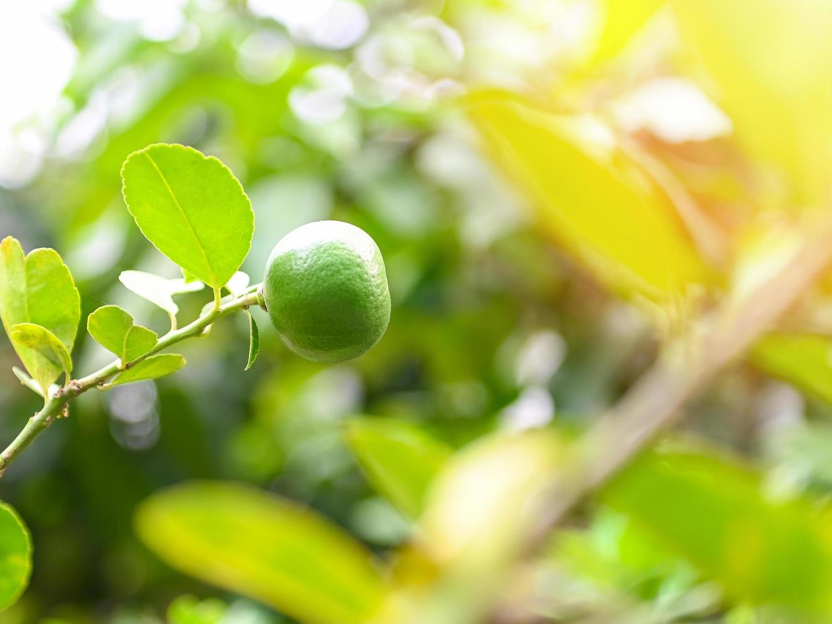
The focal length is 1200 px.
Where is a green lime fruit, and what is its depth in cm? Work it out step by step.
Position in the image: (327, 291)
Edge pixels: (314, 222), (339, 361)
Size in the image = sqrt((339 - 314)^2 + (361 - 222)^2) = 141 px
Actual size: about 4.1 cm
Distance = focal length * actual size / size in the image = 1200 * 4.1 / 141 = 34.9 cm
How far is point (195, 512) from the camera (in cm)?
49.5
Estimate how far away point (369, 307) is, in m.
0.353
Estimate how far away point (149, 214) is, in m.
0.355
